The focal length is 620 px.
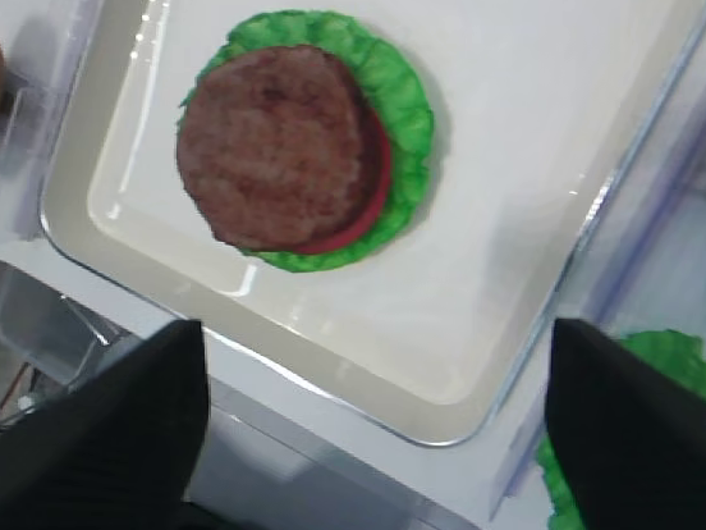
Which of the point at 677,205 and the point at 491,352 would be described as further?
the point at 491,352

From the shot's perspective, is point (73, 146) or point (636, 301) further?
point (73, 146)

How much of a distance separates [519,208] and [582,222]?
2.8cm

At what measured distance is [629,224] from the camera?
0.274 metres

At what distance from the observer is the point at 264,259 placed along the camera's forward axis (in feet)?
0.993

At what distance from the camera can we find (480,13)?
27.2 centimetres

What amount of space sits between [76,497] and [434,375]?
253 millimetres

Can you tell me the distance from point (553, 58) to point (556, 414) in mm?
198

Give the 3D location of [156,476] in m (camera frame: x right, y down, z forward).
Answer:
(-0.030, 0.033, 0.101)

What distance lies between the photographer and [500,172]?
0.284 metres

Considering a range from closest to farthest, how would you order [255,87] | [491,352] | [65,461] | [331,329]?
1. [65,461]
2. [255,87]
3. [491,352]
4. [331,329]

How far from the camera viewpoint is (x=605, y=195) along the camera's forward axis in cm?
26.8

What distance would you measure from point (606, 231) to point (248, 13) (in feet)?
0.654

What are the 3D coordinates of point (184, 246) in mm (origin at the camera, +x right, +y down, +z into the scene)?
(-91, -10, 343)

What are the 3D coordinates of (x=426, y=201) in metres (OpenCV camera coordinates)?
(0.035, -0.030, 0.296)

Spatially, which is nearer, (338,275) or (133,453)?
(133,453)

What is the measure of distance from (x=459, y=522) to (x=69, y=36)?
1.062 feet

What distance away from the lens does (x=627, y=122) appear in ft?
0.862

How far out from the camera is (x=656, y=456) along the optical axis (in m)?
0.080

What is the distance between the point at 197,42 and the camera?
0.316m

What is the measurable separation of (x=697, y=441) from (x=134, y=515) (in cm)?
7.6

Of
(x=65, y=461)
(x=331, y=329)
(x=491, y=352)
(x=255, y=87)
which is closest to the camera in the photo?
(x=65, y=461)

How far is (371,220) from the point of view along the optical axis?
0.277 meters
